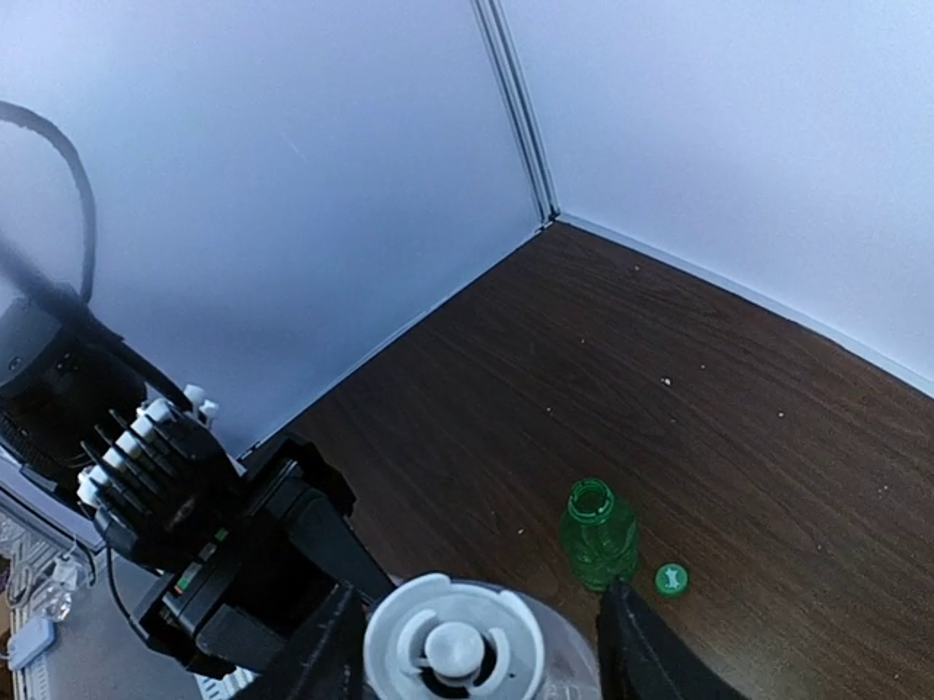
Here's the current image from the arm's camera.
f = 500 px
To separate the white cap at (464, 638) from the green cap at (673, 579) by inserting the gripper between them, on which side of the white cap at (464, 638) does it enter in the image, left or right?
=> Right
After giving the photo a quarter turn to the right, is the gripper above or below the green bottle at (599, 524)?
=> Above
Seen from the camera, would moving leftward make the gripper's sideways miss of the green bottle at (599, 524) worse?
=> Yes
